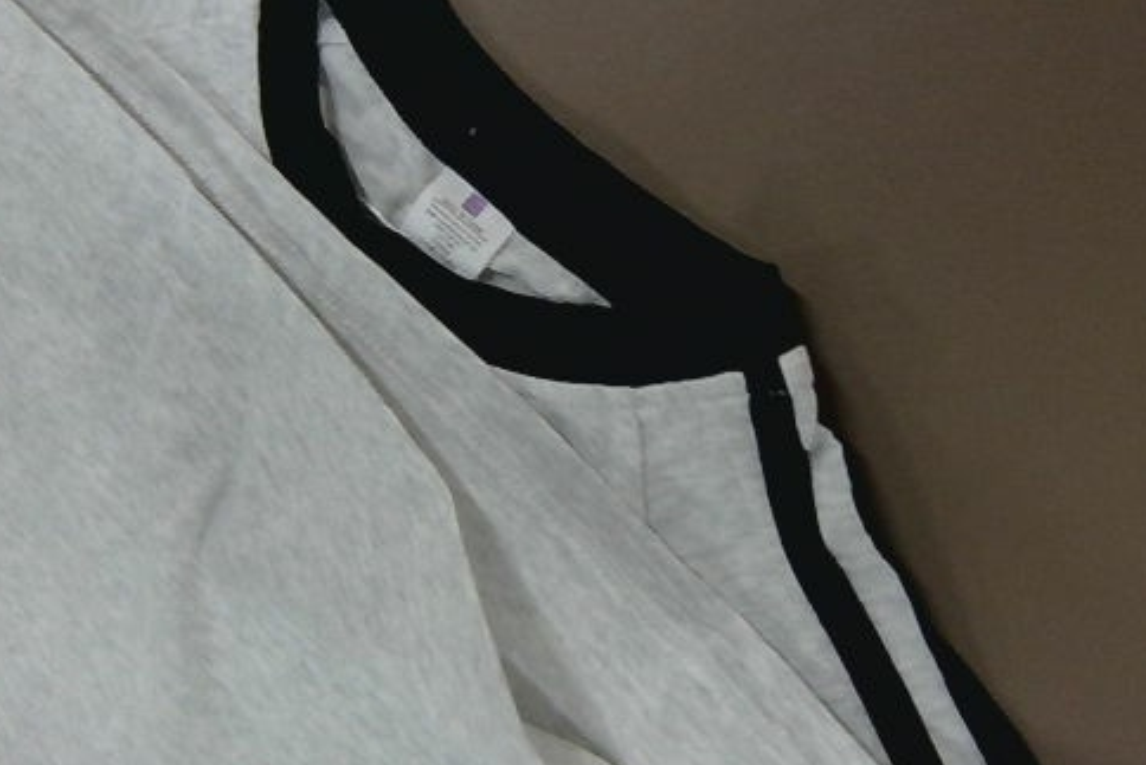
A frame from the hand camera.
<question>please estimate depth for the black collar at column 526, row 299
a: 289 mm
b: 496 mm</question>
<answer>a</answer>
<question>Please work out how wide the small label at column 462, row 214 is.
a: 28 mm
b: 7 mm
c: 17 mm
d: 11 mm</question>
<answer>a</answer>
